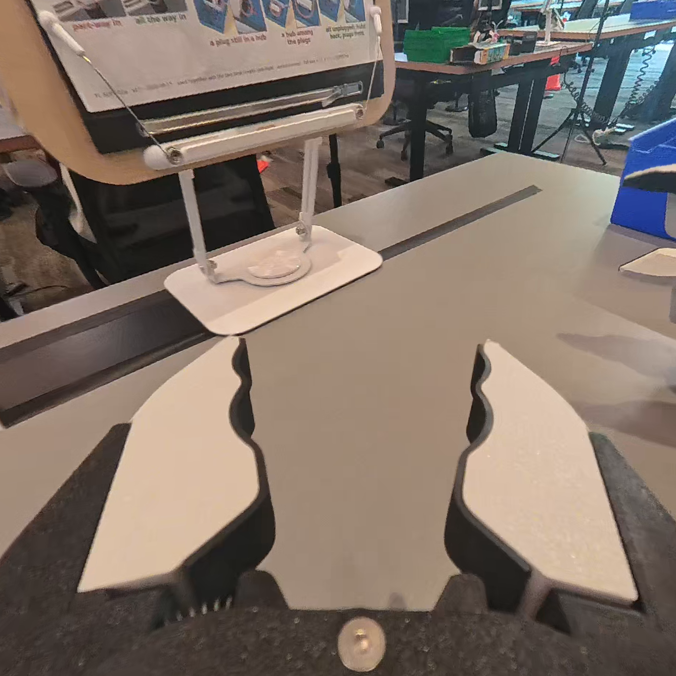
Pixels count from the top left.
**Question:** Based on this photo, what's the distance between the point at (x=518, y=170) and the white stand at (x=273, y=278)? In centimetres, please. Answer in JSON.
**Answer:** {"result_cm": 53.1}

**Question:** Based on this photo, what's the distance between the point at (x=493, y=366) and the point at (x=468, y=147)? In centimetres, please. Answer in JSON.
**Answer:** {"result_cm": 388.6}

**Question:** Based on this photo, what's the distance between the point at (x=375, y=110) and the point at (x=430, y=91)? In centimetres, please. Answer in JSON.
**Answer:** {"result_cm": 236.3}

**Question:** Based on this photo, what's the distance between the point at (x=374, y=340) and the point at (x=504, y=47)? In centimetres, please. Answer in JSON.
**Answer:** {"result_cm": 242.7}

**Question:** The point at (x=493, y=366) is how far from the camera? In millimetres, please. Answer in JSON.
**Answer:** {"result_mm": 107}

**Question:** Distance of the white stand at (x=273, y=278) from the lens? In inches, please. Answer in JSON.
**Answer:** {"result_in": 18.5}

